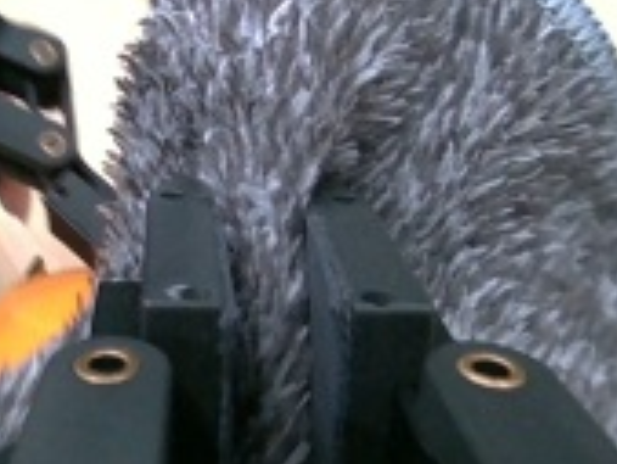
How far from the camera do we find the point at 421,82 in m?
0.105

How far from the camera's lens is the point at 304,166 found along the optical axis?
0.095 metres

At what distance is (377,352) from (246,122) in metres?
0.033

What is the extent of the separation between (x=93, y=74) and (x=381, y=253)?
360mm

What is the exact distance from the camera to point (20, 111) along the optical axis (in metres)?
0.160

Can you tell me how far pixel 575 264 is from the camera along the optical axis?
0.123 metres

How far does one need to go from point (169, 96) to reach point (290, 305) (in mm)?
28

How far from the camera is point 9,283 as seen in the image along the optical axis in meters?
0.296

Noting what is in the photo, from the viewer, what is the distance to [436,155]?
108 millimetres

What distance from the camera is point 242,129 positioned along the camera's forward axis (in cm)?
9.3

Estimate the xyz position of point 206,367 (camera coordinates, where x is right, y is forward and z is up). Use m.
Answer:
(-0.010, 0.074, -0.012)

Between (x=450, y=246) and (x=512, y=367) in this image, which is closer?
(x=512, y=367)

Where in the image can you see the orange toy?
(20, 326)

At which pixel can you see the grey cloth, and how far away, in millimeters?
[439, 85], 107 millimeters

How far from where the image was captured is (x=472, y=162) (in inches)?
4.40

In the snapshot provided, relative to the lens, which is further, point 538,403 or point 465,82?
point 465,82

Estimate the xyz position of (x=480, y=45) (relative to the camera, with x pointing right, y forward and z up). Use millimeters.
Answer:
(22, 110, 25)
